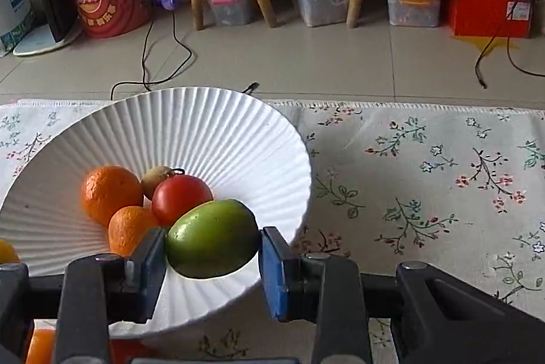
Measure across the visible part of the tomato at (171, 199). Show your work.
Physical size: about 3.6 cm
Opposite edges: (152, 212), (202, 181)
Apparent size = sqrt((202 - 152)^2 + (212 - 181)^2) = 59 px
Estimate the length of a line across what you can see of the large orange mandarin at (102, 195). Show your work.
Physical size: about 4.1 cm
Opposite edges: (82, 208), (136, 176)
Apparent size = sqrt((136 - 82)^2 + (208 - 176)^2) = 63 px
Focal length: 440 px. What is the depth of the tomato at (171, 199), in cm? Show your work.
Depth = focal length * physical size / apparent size = 440 * 3.6 / 59 = 26.8 cm
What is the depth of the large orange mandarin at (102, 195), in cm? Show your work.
Depth = focal length * physical size / apparent size = 440 * 4.1 / 63 = 28.6 cm
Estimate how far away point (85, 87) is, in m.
1.173
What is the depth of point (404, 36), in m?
1.048
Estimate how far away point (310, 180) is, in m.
0.245
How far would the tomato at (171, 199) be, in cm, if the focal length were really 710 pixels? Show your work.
Depth = focal length * physical size / apparent size = 710 * 3.6 / 59 = 43.3 cm
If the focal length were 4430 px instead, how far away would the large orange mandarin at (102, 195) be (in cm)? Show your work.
Depth = focal length * physical size / apparent size = 4430 * 4.1 / 63 = 288.3 cm
